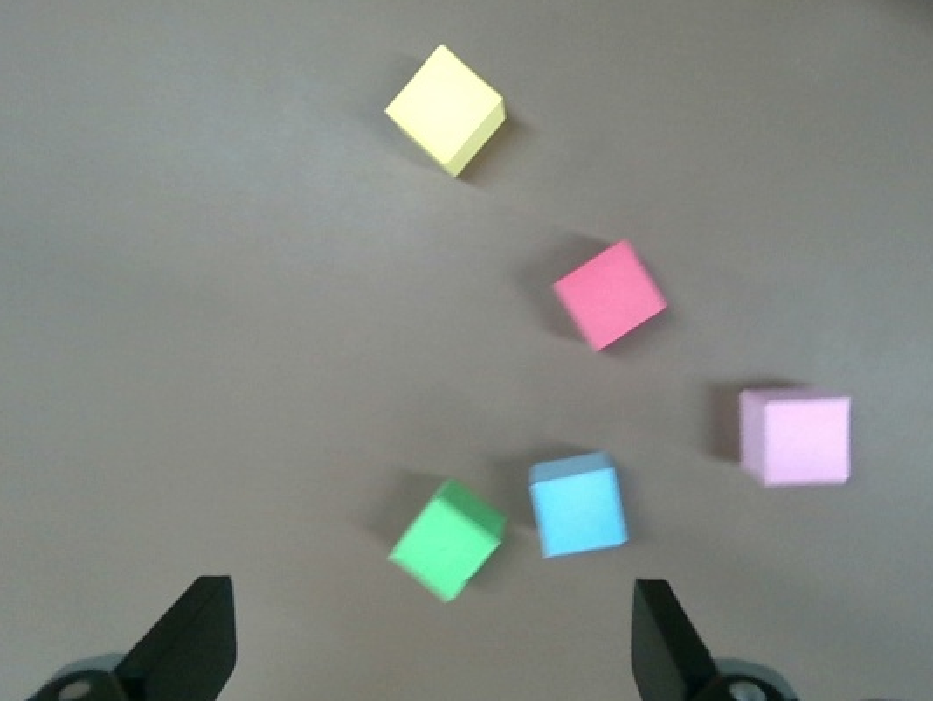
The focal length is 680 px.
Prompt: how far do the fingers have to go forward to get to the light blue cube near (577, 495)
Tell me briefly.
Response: 345 mm from the fingertips.

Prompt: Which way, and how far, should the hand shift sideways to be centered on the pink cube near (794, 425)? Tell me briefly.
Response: Roughly 244 mm right for the pink cube near (794, 425).

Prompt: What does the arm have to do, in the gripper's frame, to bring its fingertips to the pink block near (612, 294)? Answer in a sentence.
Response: The move is 110 mm right, 82 mm up and 341 mm forward.

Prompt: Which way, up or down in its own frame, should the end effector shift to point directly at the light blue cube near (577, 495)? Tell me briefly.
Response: Move down.

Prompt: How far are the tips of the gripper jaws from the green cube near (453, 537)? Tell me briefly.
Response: roughly 367 mm

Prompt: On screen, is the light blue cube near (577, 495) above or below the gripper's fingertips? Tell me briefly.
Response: In the photo, the light blue cube near (577, 495) is above the gripper's fingertips.

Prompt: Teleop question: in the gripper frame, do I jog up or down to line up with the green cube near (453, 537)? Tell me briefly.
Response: It's down in the gripper's frame.

